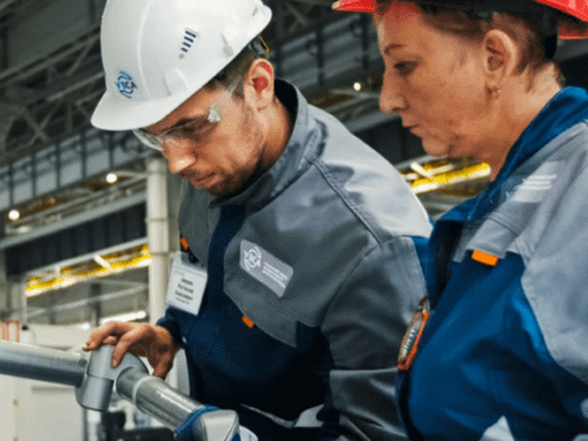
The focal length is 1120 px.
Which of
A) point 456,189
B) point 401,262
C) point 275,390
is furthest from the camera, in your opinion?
point 456,189

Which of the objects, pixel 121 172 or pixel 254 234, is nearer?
pixel 254 234

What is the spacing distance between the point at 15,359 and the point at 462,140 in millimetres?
1436

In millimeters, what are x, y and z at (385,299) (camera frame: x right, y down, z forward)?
(186, 162, 2347)

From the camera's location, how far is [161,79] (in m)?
2.68

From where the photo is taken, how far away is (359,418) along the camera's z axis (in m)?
2.34

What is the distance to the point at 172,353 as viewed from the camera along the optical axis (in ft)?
10.6

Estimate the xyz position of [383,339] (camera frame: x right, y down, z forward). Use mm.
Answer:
(181, 245, 2343)

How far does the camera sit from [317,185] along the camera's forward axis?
262cm

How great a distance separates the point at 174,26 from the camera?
2.67 metres

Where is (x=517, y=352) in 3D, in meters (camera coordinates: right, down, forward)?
(0.27, 0.16, 1.39)

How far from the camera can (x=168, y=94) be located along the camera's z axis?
2.67 metres

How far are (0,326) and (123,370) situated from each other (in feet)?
42.3

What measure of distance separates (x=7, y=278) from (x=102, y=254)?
9.57 ft

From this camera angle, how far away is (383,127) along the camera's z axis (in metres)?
21.3

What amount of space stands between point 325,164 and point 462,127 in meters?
0.95

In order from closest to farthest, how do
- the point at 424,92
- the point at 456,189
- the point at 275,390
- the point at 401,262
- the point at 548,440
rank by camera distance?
1. the point at 548,440
2. the point at 424,92
3. the point at 401,262
4. the point at 275,390
5. the point at 456,189

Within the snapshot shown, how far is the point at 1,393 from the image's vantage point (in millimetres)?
15092

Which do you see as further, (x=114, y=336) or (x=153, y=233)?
(x=153, y=233)

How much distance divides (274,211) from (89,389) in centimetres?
74

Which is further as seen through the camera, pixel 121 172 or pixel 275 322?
pixel 121 172

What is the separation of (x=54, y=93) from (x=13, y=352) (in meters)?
24.7

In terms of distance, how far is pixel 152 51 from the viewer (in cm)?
269
